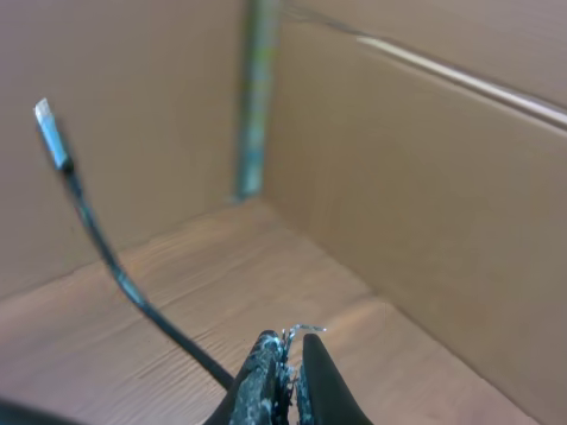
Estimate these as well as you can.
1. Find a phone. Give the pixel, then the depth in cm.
Can't see any phone.
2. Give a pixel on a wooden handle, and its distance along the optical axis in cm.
Not found.
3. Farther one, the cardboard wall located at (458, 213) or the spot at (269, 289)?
spot at (269, 289)
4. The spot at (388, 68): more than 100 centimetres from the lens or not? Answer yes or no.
No.
